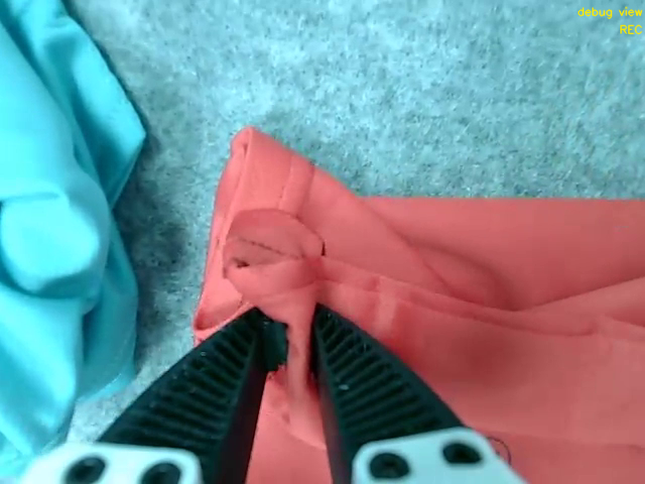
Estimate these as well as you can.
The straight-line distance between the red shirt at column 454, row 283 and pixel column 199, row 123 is 0.082m.
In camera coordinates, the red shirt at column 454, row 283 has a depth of 0.126m.
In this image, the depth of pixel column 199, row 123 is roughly 0.125m.
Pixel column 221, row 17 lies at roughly 0.119m from the camera.
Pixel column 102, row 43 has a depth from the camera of 0.120m.
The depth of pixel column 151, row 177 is 0.129m.
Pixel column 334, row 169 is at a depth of 0.127m.
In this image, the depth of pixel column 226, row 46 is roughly 0.121m.
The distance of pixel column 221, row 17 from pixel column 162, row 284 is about 0.076m.
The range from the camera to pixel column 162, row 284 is 0.137m.
